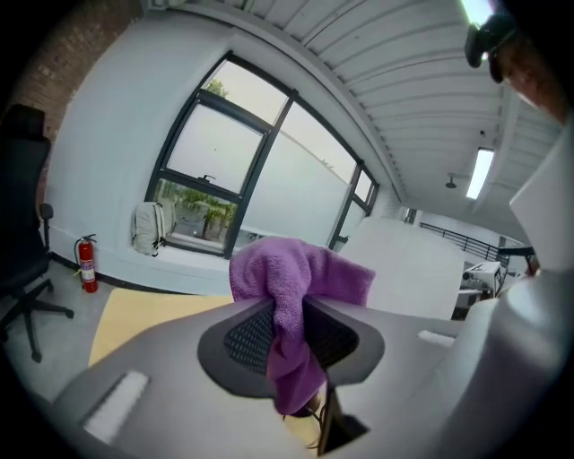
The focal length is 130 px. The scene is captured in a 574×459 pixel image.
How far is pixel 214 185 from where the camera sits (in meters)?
1.204

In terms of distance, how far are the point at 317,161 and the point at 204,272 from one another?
1912mm

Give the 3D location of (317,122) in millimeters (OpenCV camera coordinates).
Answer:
(434, -1503, 1603)

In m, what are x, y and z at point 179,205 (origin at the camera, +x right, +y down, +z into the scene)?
(-1.064, -0.225, 1.138)

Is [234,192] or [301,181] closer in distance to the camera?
[234,192]

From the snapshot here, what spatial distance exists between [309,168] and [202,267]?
1715mm

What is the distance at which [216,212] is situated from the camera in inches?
52.59

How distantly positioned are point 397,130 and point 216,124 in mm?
2431

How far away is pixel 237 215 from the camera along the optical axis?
53.83 inches

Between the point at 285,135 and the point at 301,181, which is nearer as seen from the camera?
the point at 285,135

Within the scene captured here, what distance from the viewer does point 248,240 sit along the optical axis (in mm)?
1597

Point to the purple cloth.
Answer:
(296, 270)

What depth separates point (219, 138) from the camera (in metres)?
1.098

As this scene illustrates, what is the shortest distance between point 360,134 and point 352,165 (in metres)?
0.620

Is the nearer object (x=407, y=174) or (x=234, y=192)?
(x=234, y=192)

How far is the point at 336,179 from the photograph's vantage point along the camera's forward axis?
6.737 feet

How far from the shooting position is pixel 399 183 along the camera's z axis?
2.560 meters

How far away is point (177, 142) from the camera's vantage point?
91.5cm
